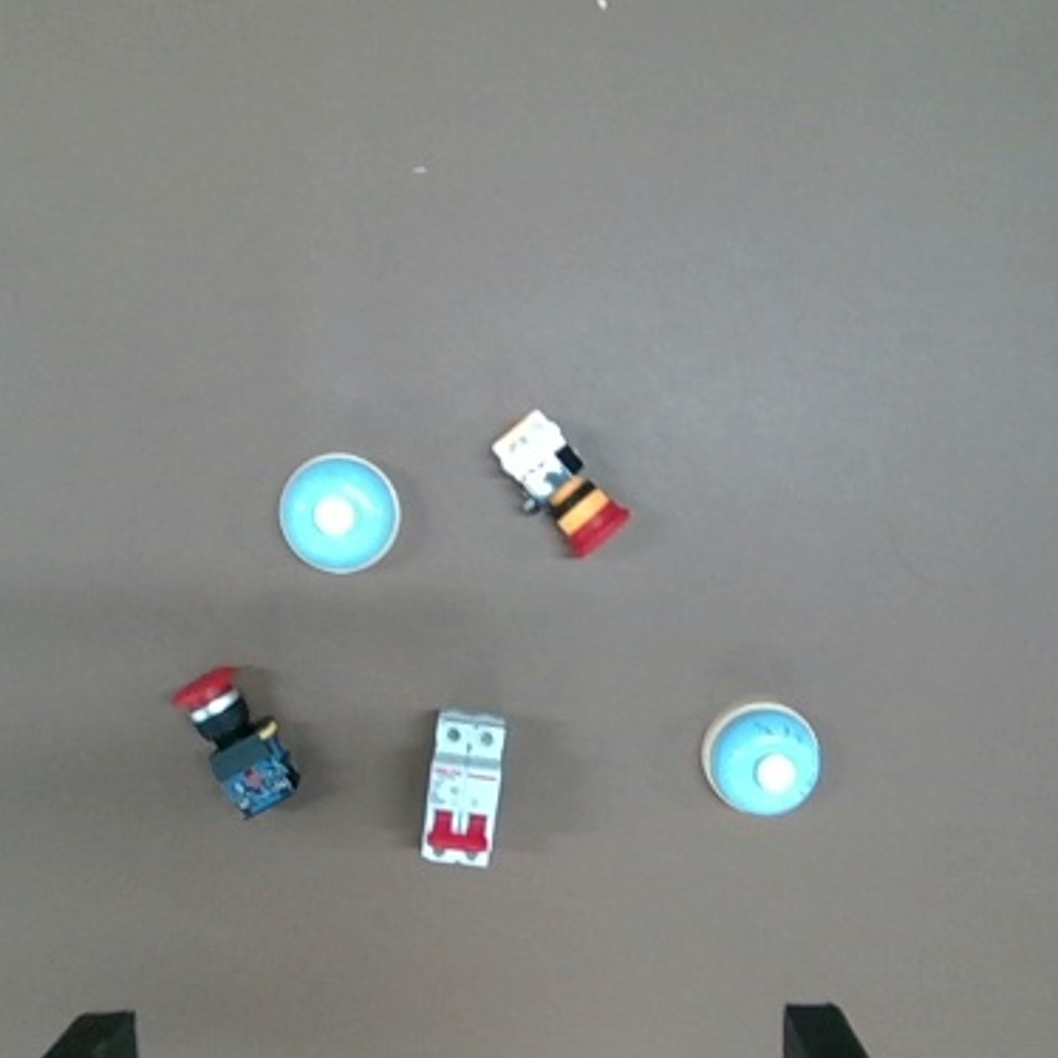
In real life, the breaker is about 7.7 cm long.
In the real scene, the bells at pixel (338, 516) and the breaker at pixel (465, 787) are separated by 15.3 cm, point to point.
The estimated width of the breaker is 3.6 cm.
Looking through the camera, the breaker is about 55.8 cm away.
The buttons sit 59.2 cm from the camera.
